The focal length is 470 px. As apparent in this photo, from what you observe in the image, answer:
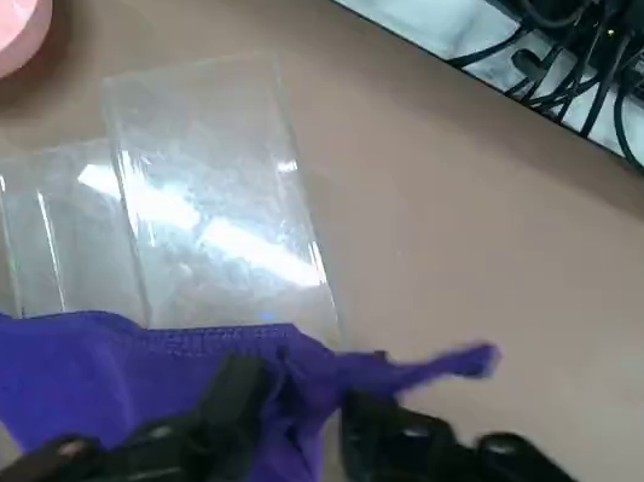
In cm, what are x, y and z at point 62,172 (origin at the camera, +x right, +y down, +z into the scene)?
(-19.0, -5.1, 34.5)

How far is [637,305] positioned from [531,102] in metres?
0.183

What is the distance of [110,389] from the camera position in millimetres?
214

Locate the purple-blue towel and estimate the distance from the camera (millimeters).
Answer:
(102, 371), 213 millimeters

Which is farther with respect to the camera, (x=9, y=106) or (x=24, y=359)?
(x=9, y=106)

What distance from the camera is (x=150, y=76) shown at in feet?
0.685

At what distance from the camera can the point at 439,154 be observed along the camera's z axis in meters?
0.365

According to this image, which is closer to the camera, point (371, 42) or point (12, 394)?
point (12, 394)

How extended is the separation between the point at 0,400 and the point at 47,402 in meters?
0.027

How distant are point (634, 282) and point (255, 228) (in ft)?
1.055

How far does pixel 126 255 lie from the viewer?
33.9 centimetres

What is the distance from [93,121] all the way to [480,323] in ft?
1.073

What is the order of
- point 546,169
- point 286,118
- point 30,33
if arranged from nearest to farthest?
point 286,118 → point 30,33 → point 546,169

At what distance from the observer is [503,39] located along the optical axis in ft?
1.254

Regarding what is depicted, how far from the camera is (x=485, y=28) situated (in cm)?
38.2

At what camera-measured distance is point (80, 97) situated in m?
0.353

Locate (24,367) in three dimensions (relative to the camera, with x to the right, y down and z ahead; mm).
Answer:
(-142, 61, 226)

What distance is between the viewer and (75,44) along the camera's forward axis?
1.175 feet
